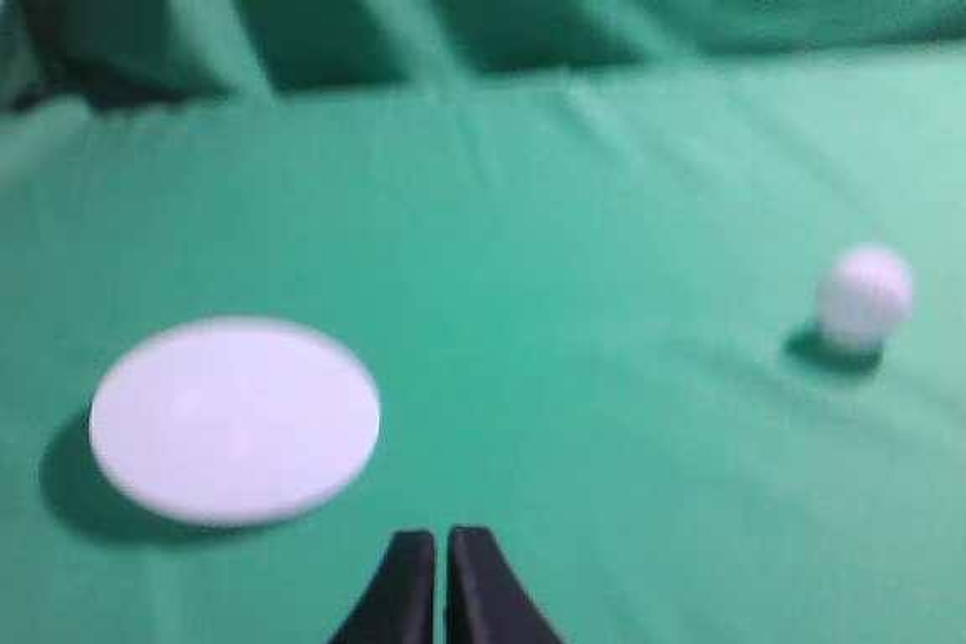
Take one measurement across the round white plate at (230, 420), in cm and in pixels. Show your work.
True size ≈ 11.6 cm
Edges: (91, 421), (378, 421)
Apparent size = 378 - 91 = 287 px
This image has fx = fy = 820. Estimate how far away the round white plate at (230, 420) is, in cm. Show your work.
Distance from the camera = focal length × true size / apparent size = 820 × 11.6 / 287 = 33.1 cm
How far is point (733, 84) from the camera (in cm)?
68.8
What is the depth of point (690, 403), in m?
0.363
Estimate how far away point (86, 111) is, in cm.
65.9
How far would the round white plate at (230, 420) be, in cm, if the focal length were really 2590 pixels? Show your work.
Distance from the camera = focal length × true size / apparent size = 2590 × 11.6 / 287 = 104.7 cm
